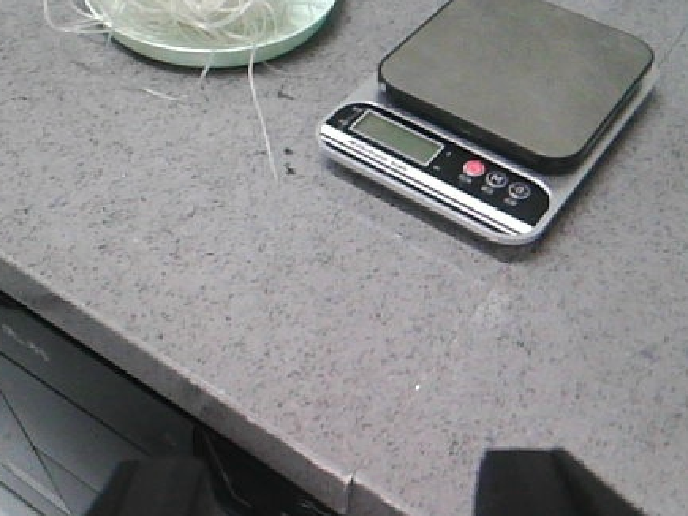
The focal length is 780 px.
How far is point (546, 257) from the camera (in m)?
0.436
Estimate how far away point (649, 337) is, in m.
0.406
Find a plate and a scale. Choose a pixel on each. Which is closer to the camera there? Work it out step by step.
Plate: pixel (181, 51), depth ≈ 50.8 cm
Scale: pixel (483, 119), depth ≈ 45.3 cm
Depths: 45.3 < 50.8
Closer: scale
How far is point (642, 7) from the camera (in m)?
0.598
